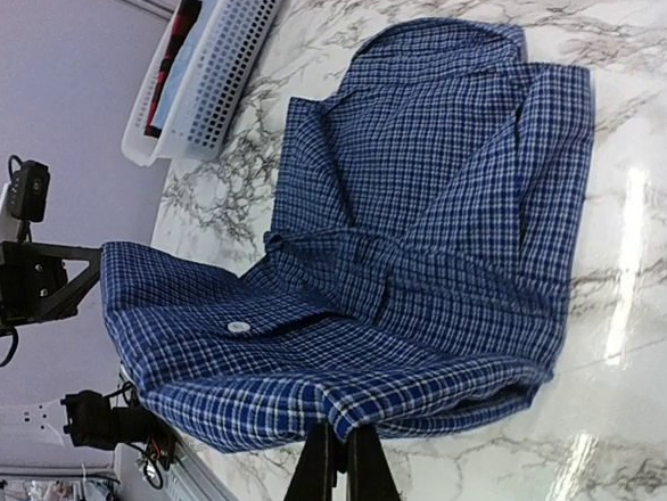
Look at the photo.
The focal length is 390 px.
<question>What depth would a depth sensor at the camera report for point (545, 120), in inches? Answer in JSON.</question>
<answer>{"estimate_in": 8.1}</answer>
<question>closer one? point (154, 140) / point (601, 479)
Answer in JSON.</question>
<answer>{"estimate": "point (601, 479)"}</answer>
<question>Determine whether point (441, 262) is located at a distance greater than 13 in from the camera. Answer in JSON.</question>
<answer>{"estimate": false}</answer>
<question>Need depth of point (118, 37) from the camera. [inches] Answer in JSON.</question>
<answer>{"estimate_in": 25.1}</answer>
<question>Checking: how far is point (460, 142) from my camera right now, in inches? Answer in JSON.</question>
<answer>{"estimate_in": 10.4}</answer>
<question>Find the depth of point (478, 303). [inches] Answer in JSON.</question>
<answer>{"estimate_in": 9.2}</answer>
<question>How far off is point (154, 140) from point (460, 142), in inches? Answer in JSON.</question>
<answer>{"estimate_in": 22.4}</answer>
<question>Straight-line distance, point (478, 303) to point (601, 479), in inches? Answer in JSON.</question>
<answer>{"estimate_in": 5.4}</answer>
